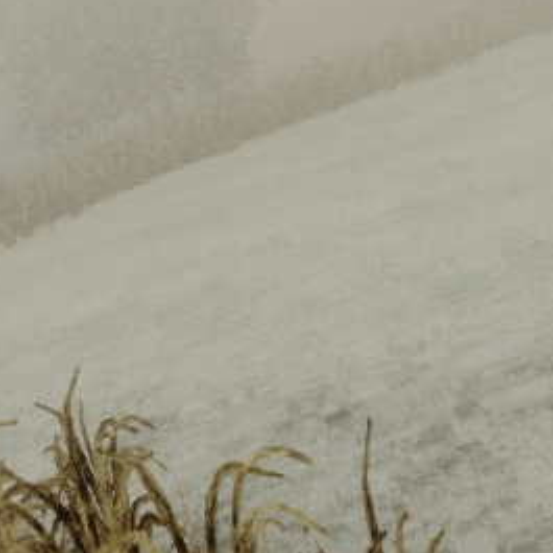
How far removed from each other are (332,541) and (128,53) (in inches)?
1142

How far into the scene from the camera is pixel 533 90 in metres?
17.6

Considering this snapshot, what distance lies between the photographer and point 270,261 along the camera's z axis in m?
11.1

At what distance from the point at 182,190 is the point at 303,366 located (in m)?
13.7

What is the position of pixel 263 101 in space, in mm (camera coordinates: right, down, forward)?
(-503, -6811, 25091)

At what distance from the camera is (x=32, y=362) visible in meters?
10.0

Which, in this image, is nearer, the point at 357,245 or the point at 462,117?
the point at 357,245

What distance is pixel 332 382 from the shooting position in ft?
21.9

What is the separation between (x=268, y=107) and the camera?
22915 mm

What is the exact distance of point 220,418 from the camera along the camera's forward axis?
671cm

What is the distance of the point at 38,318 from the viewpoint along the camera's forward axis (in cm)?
1228

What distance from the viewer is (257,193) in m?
17.0

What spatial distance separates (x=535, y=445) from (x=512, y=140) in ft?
32.5

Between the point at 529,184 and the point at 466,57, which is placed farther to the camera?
the point at 466,57

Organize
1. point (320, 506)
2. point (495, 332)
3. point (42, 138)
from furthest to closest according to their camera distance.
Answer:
point (42, 138), point (495, 332), point (320, 506)

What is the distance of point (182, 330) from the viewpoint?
928 centimetres

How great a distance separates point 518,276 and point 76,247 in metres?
12.7

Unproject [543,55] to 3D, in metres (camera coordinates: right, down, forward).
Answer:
(8.99, -7.45, 21.76)

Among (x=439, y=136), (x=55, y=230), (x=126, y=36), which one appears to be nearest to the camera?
(x=439, y=136)

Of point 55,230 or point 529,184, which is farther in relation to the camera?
point 55,230

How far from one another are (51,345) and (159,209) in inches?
343

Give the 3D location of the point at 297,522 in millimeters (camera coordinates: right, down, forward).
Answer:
(124, 1584, 5008)

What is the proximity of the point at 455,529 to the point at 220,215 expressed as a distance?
12060 mm
